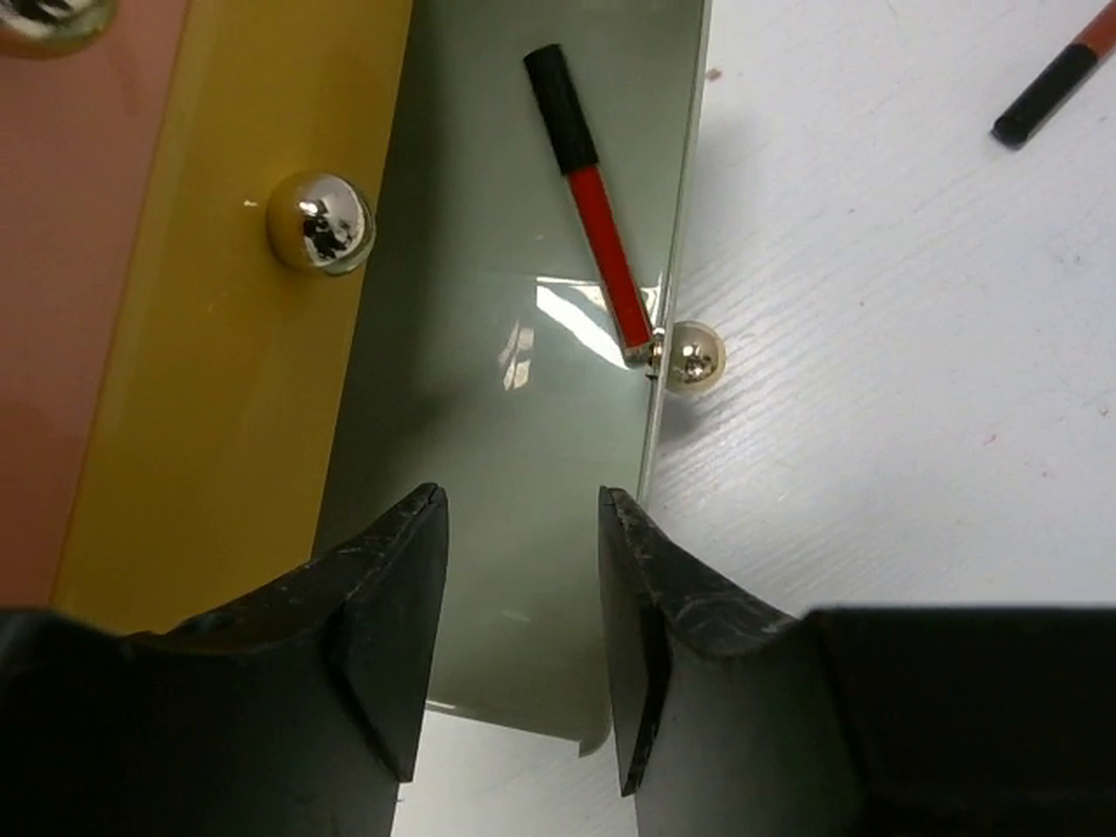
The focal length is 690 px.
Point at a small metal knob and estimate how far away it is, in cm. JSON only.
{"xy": [319, 217], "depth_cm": 14.3}
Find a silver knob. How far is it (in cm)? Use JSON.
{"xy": [694, 365], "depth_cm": 20.7}
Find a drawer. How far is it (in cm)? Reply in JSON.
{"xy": [199, 492], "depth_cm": 13.4}
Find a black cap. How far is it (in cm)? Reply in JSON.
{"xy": [548, 70], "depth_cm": 20.2}
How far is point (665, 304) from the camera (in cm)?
19.1
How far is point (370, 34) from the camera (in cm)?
17.5
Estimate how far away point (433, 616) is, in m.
0.128
